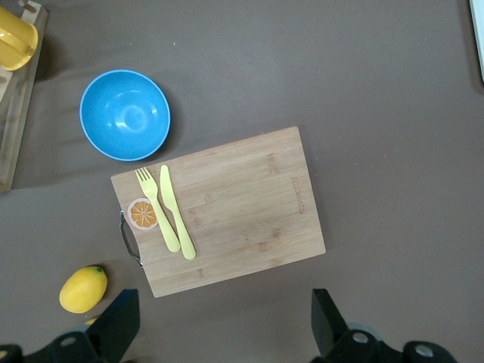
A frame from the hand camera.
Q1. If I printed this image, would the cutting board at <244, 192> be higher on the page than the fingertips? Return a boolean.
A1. True.

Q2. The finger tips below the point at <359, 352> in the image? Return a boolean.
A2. False.

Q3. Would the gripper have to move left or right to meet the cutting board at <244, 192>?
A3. From what I can see, right.

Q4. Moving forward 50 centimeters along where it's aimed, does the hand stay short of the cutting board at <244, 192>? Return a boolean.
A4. false

